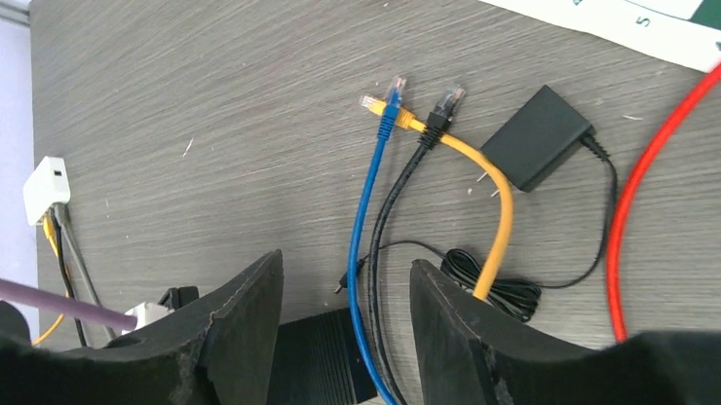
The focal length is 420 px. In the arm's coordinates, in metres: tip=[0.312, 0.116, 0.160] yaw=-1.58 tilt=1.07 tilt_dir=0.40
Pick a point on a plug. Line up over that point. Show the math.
Plug: pixel (547, 129)
Where the gripper would land: (482, 253)
Gap right in the picture ≈ 0.045 m
Gap up in the picture ≈ 0.067 m
Picture right, in the arm's axes = (cos(yaw), sin(yaw)) = (cos(-1.58), sin(-1.58)) = (-0.009, -1.000)
Picture up, in the arm's axes = (-sin(yaw), cos(yaw)) = (1.000, -0.009)
Move = gap right · picture right + gap up · picture up = 0.045 · (-0.009, -1.000) + 0.067 · (1.000, -0.009) = (0.067, -0.046) m
Goal = tip + move = (0.312, 0.116) + (0.067, -0.046) = (0.379, 0.070) m
Distance to move = √(0.067² + (-0.046)²) = 0.081 m
Lined up to begin with (within 0.02 m)? 0.081 ≥ 0.02, so no
